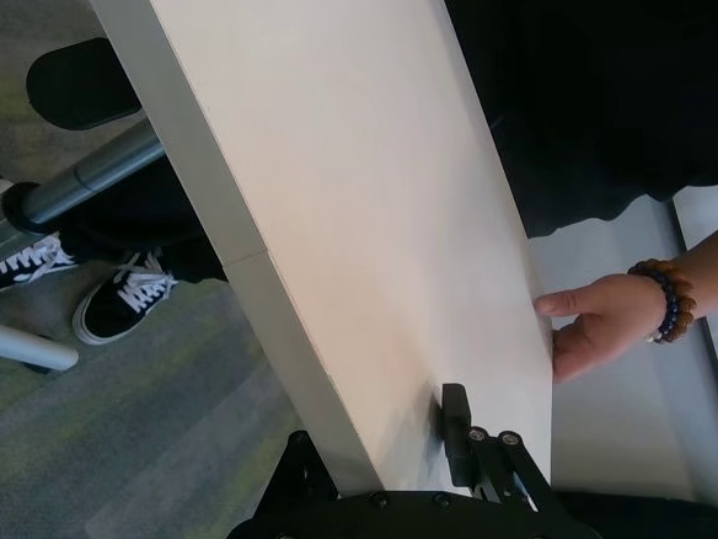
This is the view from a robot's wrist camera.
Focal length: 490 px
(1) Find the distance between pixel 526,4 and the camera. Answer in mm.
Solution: About 478 millimetres from the camera.
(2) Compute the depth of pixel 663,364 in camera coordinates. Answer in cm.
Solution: I'd say 124.6 centimetres.
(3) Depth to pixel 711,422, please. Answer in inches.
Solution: Roughly 48.8 inches.
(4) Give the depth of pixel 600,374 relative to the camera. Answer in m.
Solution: I'd estimate 1.328 metres.
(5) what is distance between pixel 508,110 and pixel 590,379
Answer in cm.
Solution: Close to 106.0 centimetres.
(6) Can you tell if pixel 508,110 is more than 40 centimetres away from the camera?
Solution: Yep.
